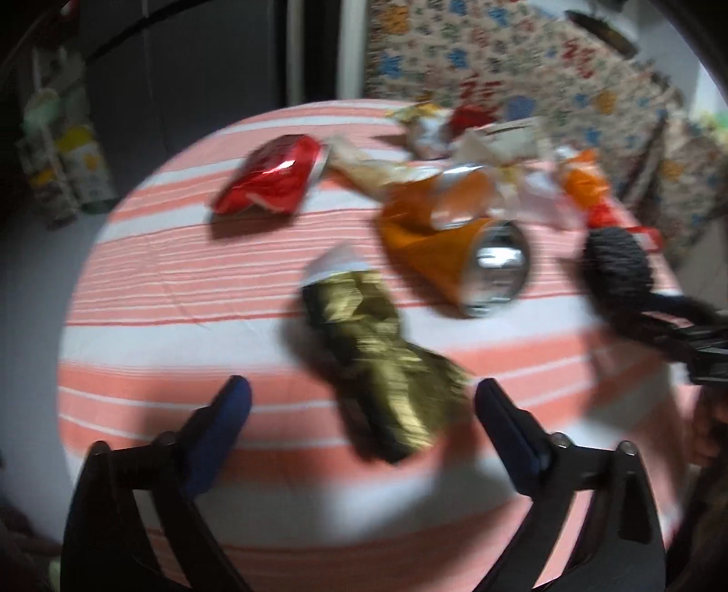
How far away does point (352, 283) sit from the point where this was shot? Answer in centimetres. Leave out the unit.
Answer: 11.5
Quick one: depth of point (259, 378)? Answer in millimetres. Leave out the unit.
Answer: 126
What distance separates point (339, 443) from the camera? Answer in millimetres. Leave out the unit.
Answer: 110
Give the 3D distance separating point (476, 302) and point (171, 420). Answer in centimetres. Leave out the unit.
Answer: 16.5
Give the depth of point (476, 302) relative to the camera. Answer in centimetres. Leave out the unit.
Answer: 13.7
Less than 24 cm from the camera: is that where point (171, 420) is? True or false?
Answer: True.
